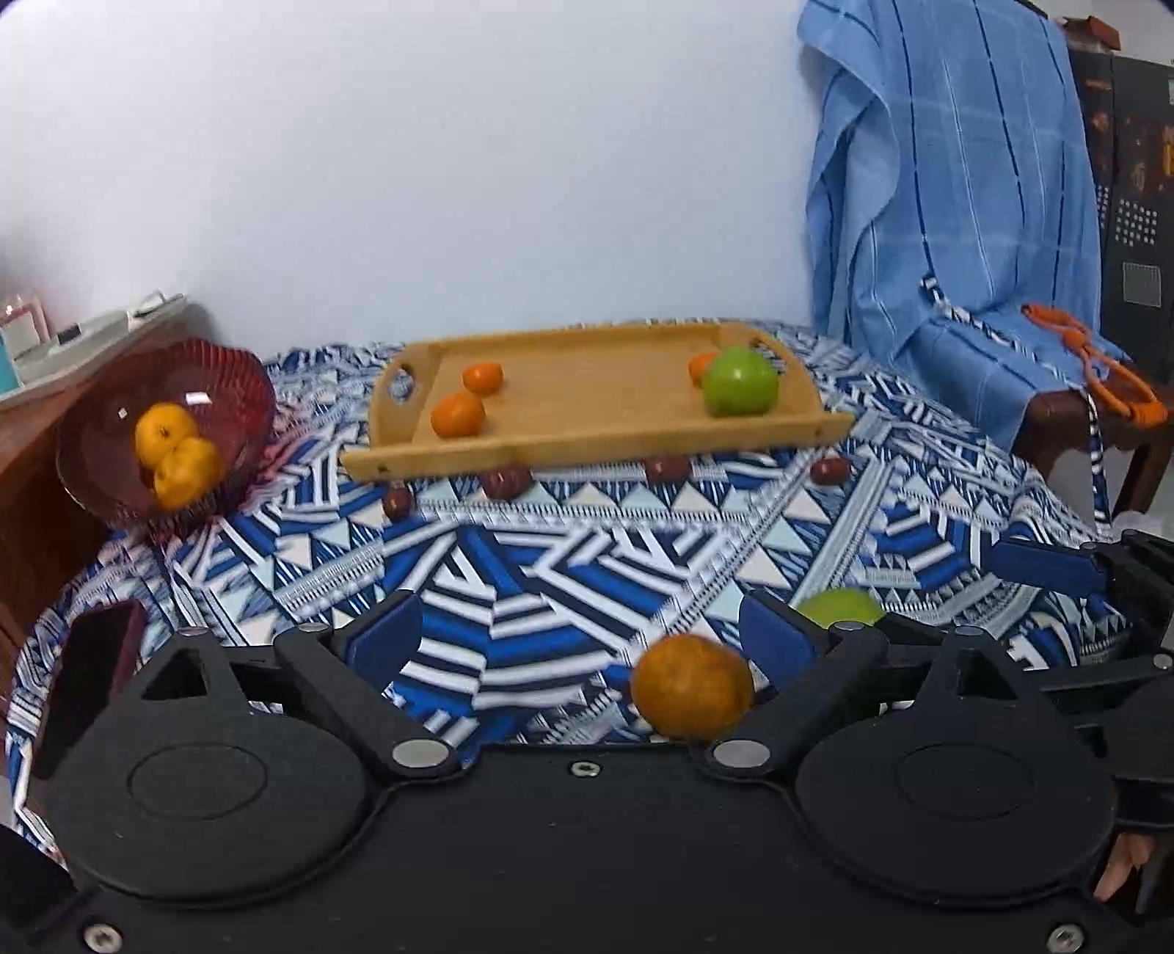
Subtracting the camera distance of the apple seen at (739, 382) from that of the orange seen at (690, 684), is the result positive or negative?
negative
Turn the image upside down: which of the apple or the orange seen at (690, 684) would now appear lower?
the apple
